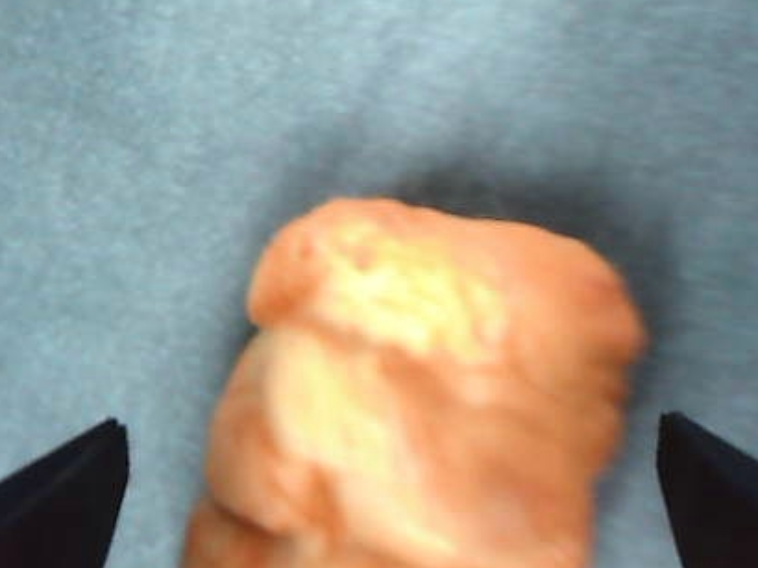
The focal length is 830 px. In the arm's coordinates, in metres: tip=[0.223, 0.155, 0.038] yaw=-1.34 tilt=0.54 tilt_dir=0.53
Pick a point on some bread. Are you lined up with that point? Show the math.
Bread: pixel (415, 450)
Spot straight below the gripper: (398, 443)
Gap right in the image ≈ 0.005 m
Gap up in the image ≈ 0.001 m
Image right, in the arm's axes = (cos(yaw), sin(yaw)) = (cos(-1.34), sin(-1.34)) = (0.229, -0.973)
Image up, in the arm's axes = (-sin(yaw), cos(yaw)) = (0.973, 0.229)
Move = gap right * image right + gap up * image up = 0.005 * (0.229, -0.973) + 0.001 * (0.973, 0.229) = (0.002, -0.005) m
New position = tip + move = (0.223, 0.155) + (0.002, -0.005) = (0.225, 0.150) m
Length of the move = sqrt(0.002^2 + (-0.005)^2) = 0.005 m
Lined up (within 0.02 m)? 0.005 < 0.02, so yes
